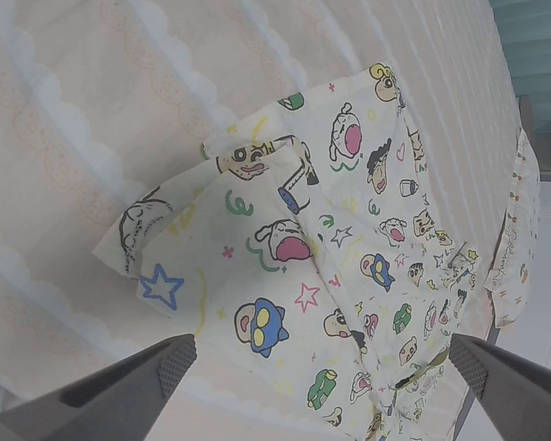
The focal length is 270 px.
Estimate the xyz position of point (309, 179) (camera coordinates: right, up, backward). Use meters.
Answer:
(0.024, 0.030, -0.196)

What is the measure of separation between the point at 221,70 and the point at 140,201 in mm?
103

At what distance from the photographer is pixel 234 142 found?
17.8 centimetres

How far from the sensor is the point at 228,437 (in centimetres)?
20.0

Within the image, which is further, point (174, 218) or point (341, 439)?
point (341, 439)

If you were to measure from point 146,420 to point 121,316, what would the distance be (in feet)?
0.325

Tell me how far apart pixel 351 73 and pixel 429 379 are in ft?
1.773

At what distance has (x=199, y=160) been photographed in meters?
0.172

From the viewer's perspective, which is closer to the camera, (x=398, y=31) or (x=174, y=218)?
(x=174, y=218)

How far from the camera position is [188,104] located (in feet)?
0.537

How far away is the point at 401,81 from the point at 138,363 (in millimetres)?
369

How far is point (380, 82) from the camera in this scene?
241 mm

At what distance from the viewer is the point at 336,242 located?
0.239 metres

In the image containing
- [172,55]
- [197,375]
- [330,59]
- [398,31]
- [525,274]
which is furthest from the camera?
[525,274]

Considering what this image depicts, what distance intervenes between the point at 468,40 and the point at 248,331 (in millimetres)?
736

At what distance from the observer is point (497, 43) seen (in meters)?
0.652

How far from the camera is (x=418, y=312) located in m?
0.364

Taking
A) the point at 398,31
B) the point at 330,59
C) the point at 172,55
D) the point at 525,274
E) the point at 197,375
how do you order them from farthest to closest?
1. the point at 525,274
2. the point at 398,31
3. the point at 330,59
4. the point at 197,375
5. the point at 172,55

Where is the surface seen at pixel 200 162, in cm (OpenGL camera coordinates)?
(-4.9, 3.7, -17.3)

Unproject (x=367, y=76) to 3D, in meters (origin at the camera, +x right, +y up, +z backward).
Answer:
(0.090, 0.147, -0.240)

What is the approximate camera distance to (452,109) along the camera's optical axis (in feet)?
1.276

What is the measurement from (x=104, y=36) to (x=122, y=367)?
0.560ft

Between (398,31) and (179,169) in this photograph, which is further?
(398,31)
